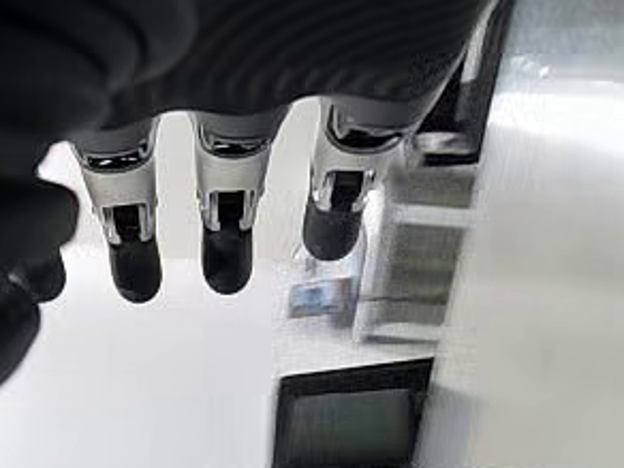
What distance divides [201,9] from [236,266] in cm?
11.6

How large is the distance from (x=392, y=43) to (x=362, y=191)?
0.078 m

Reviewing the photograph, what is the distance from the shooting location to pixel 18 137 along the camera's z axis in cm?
5.8

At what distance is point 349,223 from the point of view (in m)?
0.180

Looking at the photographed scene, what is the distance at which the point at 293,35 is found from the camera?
0.084 metres

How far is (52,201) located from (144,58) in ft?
0.059

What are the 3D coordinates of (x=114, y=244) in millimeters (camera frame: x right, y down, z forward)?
(-53, 2, 176)

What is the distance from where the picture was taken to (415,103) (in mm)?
113

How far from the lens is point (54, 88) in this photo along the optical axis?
0.059 meters

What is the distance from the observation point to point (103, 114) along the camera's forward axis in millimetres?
76

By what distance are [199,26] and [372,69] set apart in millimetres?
28

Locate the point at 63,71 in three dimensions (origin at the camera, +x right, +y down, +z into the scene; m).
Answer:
(-0.022, -0.014, 0.059)

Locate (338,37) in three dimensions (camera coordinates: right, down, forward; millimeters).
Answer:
(3, -23, 86)

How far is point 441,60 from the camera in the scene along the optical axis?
100 mm

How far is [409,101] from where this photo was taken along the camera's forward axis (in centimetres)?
11.1

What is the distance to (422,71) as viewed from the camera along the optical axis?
0.100 meters
